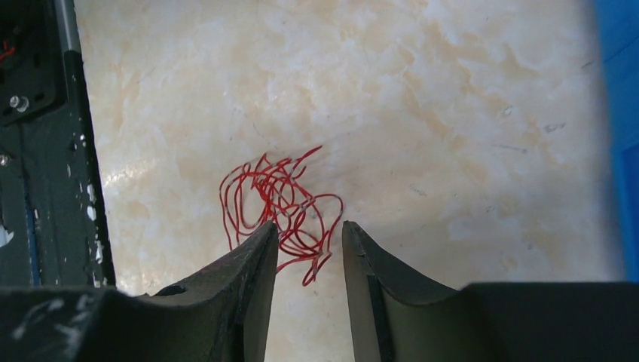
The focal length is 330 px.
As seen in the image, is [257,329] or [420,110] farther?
[420,110]

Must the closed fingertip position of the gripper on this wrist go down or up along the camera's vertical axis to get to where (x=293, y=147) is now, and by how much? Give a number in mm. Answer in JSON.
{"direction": "up", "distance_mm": 45}

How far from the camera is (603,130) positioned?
0.573ft

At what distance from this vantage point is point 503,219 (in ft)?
0.598

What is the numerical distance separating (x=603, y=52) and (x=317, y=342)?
0.219 m

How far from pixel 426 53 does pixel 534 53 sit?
0.060 m

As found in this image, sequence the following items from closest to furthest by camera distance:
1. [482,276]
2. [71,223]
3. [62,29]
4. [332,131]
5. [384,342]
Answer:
[384,342] → [482,276] → [332,131] → [71,223] → [62,29]

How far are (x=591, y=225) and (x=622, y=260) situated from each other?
2.2 centimetres

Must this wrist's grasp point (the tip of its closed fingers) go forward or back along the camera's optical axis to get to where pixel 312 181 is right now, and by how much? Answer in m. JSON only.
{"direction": "forward", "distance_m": 0.064}

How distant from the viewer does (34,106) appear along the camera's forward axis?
270 millimetres

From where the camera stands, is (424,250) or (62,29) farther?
(62,29)

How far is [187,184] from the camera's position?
238mm

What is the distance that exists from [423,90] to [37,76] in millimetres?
315

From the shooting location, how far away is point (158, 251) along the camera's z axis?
0.237m

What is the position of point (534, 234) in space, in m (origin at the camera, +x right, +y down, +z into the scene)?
(0.118, 0.028, 0.177)

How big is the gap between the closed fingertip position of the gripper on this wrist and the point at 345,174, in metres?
0.068

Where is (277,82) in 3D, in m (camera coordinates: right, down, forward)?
(-0.029, -0.070, 0.228)

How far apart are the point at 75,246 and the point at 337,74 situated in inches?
9.50

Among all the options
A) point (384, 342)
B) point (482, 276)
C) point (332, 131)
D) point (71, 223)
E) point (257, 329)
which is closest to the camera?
point (384, 342)

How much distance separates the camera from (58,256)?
10.11 inches

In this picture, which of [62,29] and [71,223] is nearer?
[71,223]

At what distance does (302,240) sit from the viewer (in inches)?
8.28

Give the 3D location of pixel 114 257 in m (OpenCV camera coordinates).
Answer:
(-0.157, 0.057, 0.247)

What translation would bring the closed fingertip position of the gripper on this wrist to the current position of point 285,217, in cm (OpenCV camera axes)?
(-1.8, 0.2, 6.6)

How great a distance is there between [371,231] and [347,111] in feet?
0.257

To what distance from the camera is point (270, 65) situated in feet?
0.757

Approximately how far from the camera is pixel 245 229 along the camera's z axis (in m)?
0.222
